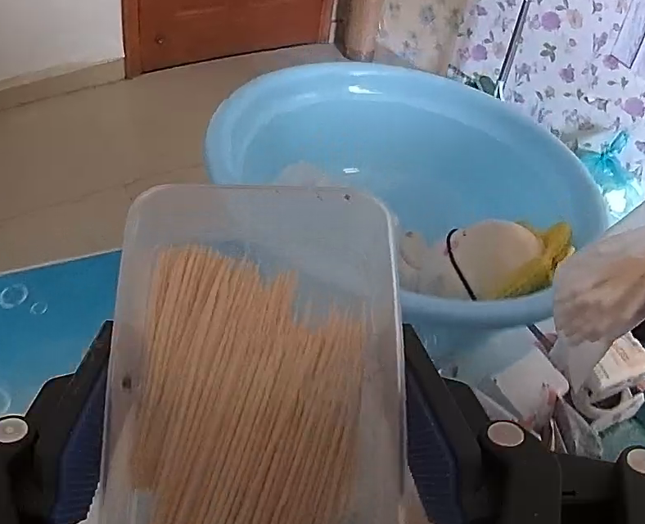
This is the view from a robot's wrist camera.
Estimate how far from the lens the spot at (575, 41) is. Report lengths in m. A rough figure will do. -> roughly 1.25 m
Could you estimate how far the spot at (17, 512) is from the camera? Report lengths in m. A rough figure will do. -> roughly 0.06 m
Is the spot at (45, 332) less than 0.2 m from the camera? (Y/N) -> N
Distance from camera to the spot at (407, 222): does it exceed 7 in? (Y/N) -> Y
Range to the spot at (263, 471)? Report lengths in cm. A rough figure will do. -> roughly 10 cm
